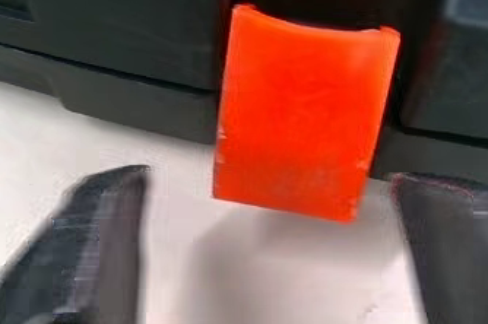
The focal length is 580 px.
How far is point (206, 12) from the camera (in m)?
0.099
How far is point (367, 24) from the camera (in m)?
0.100
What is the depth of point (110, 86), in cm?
12.8
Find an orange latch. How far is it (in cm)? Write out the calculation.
Position in the image: (306, 88)
Opposite edges: (222, 102), (379, 126)
Apparent size = sqrt((379 - 222)**2 + (126 - 102)**2) = 159 px
Real size ~ 2.7 cm
Distance from the camera = focal length * real size / apparent size = 580 * 2.7 / 159 = 9.8 cm
